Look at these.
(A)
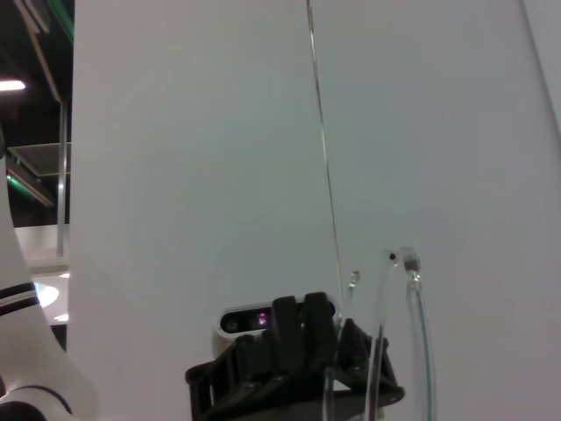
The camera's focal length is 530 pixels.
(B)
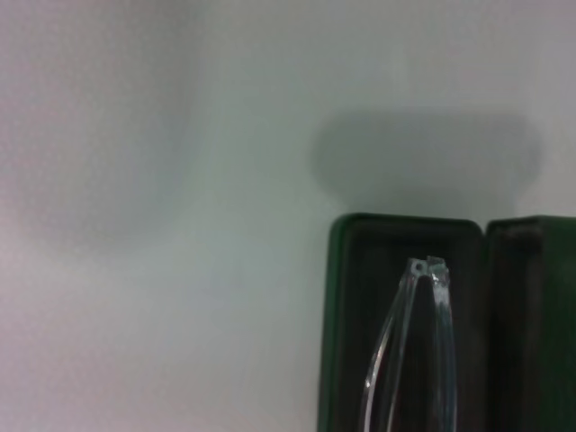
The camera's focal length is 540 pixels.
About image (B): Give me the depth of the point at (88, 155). roughly 0.201 m
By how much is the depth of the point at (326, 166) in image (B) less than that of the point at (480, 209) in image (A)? 0.570 m
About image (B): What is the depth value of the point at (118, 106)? roughly 0.204 m
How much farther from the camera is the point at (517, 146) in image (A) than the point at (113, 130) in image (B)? 0.612 m
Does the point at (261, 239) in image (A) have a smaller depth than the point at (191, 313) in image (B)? nope
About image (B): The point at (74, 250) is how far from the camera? roughly 0.201 m
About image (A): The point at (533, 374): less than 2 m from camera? yep
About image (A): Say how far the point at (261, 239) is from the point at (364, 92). roughly 0.290 m
